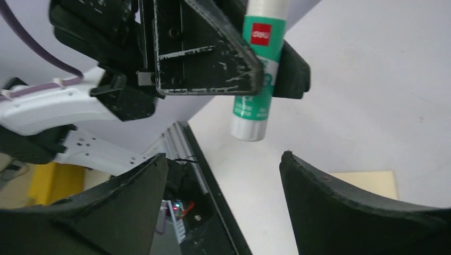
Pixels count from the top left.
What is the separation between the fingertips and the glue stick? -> 8.7 cm.
